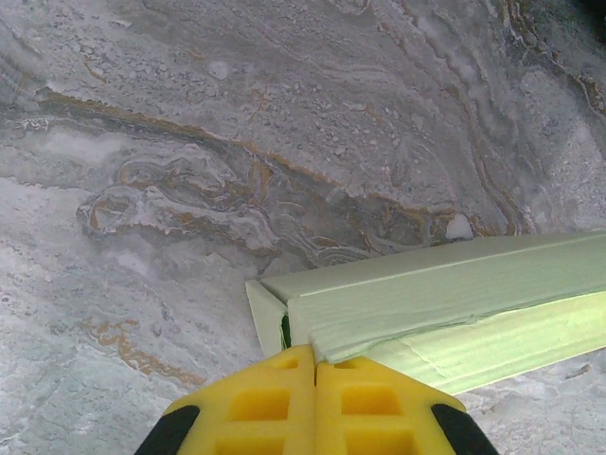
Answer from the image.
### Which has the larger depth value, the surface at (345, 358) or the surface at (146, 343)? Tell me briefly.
The surface at (146, 343) is deeper.

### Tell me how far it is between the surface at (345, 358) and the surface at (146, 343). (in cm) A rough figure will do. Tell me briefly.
Estimated: 16 cm.

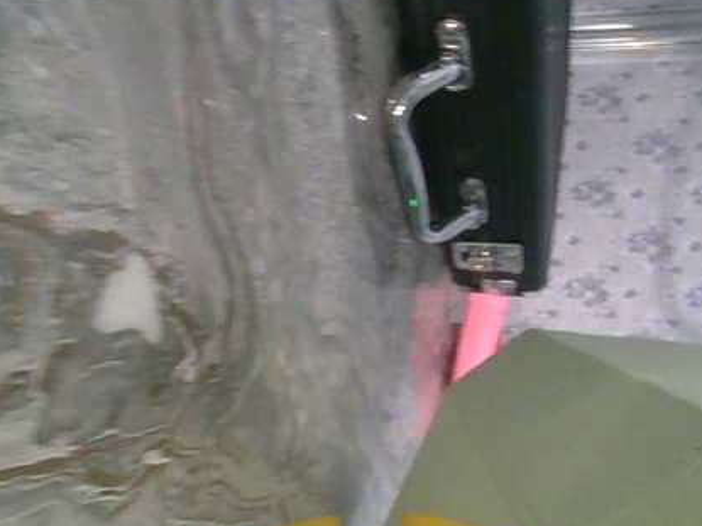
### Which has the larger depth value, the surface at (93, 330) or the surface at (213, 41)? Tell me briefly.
The surface at (213, 41) is deeper.

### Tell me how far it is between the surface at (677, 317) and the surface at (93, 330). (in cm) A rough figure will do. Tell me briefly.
Estimated: 71 cm.

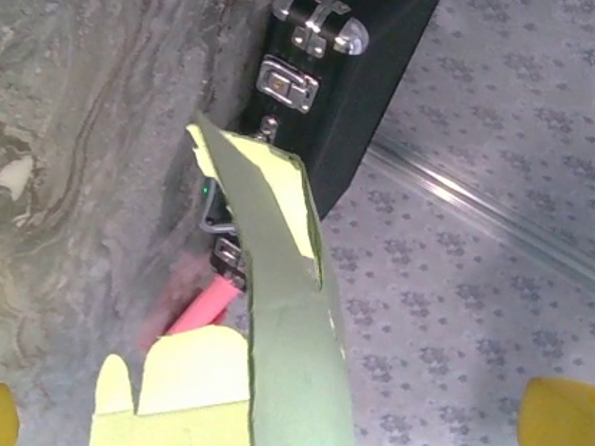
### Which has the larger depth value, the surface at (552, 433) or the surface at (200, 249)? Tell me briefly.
The surface at (200, 249) is deeper.

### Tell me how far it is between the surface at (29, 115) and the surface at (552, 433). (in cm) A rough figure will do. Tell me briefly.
Estimated: 20 cm.

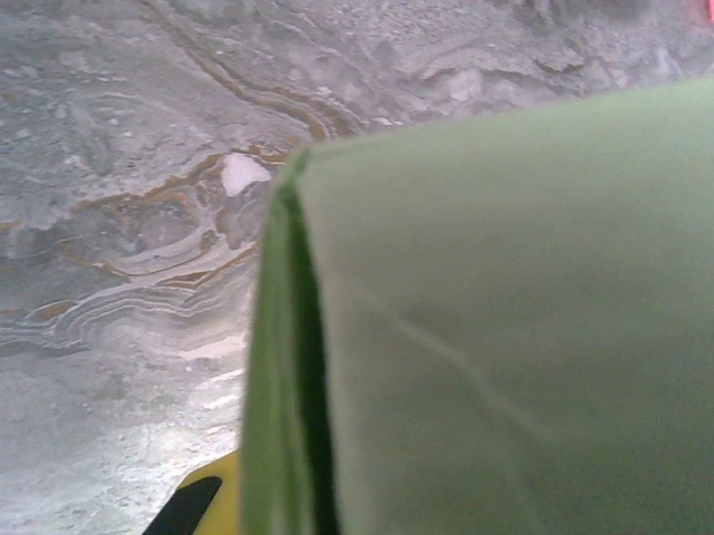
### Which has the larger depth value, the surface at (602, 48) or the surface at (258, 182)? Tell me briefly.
The surface at (602, 48) is deeper.

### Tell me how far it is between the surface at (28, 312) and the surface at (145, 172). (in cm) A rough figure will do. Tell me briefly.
Estimated: 7 cm.

